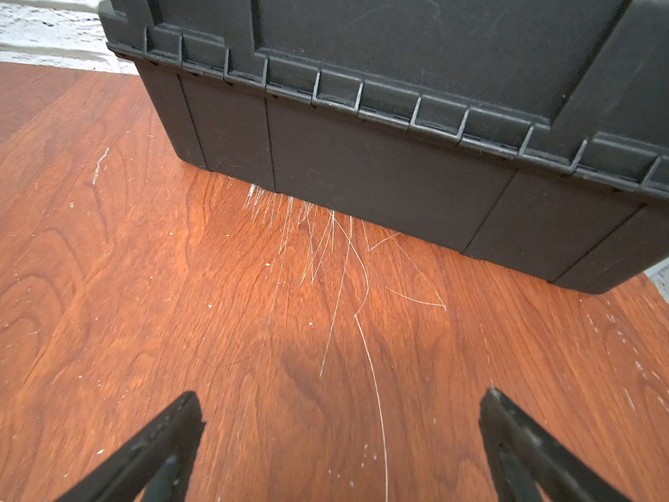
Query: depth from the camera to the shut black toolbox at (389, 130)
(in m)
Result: 0.163 m.
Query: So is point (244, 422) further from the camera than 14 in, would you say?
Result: Nope.
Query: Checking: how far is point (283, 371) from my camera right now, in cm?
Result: 16.6 cm.
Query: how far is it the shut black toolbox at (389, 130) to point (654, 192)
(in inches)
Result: 5.3 in.
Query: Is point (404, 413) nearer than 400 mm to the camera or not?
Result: Yep.
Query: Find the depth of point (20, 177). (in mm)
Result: 243 mm.
